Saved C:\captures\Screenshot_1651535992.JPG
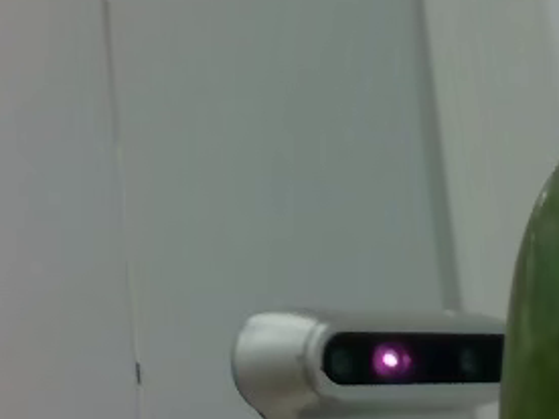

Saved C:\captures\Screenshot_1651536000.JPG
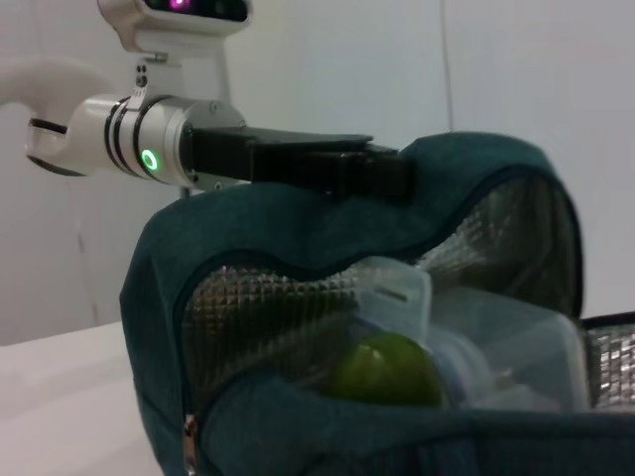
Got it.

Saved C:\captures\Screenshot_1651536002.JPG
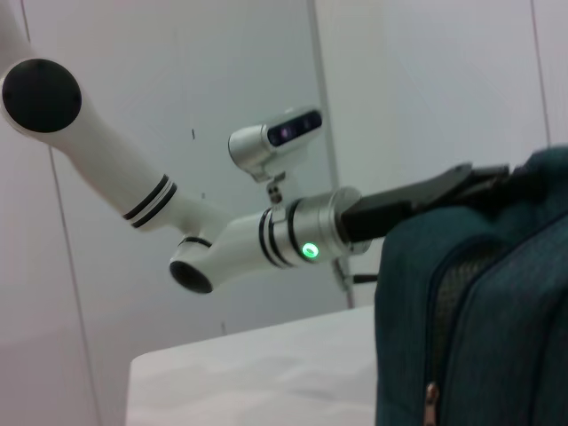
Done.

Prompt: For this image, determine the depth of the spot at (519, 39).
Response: Approx. 71cm

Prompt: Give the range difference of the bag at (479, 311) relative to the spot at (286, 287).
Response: Approx. -123cm

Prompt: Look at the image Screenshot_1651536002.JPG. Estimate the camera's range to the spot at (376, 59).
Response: Approx. 107cm

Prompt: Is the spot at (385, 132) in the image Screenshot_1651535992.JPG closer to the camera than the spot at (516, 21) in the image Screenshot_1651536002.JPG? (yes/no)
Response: No

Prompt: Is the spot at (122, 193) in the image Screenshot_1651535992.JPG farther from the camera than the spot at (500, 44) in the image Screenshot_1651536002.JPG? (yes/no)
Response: Yes

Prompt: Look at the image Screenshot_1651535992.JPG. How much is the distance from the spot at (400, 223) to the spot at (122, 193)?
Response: Approx. 29cm

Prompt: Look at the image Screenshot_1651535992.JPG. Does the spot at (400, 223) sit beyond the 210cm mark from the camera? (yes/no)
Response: No

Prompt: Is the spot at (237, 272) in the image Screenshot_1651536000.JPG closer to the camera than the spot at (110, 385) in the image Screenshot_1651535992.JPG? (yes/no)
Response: Yes

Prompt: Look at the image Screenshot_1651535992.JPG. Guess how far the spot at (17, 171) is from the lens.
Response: Approx. 126cm

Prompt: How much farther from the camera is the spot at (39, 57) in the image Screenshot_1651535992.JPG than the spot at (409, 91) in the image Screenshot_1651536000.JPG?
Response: 56cm

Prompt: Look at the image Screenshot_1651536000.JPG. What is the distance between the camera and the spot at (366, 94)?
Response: Approx. 80cm

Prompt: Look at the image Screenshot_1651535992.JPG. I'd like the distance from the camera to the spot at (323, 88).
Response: Approx. 130cm

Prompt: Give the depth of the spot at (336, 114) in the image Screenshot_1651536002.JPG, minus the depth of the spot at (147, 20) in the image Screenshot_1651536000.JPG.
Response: 95cm

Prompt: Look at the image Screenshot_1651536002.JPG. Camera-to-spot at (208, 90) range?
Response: Approx. 129cm

